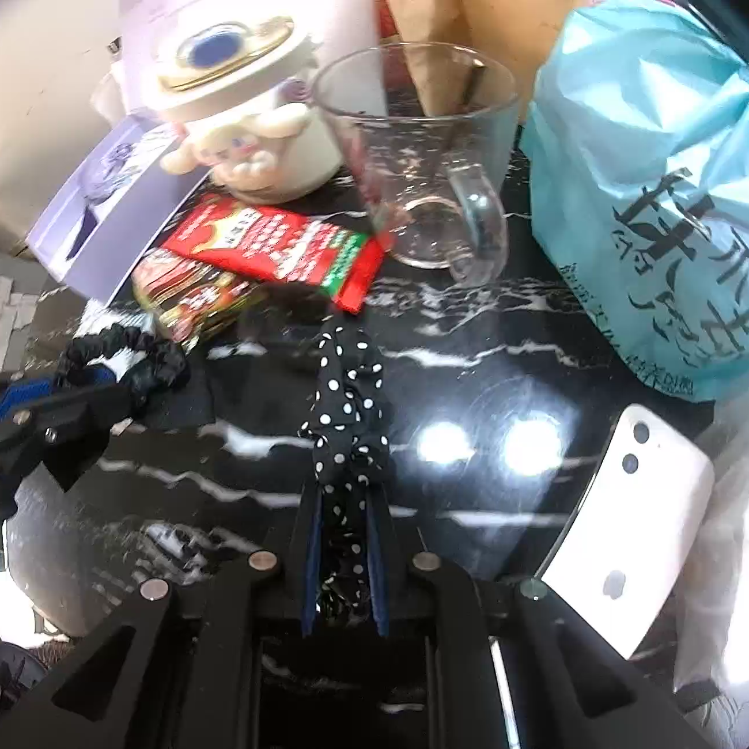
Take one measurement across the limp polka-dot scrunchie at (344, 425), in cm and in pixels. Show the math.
Physical span ≈ 2.6 cm
Edges: (314, 471), (388, 469)
Apparent span = sqrt((388 - 314)^2 + (471 - 469)^2) = 74 px
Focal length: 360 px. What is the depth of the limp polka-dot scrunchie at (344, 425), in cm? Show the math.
Depth = focal length * physical span / apparent span = 360 * 2.6 / 74 = 12.6 cm
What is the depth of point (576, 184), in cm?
10.7
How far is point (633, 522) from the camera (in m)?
0.105
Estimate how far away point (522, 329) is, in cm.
17.6
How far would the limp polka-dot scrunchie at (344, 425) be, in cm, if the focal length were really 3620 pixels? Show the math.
Depth = focal length * physical span / apparent span = 3620 * 2.6 / 74 = 127.2 cm
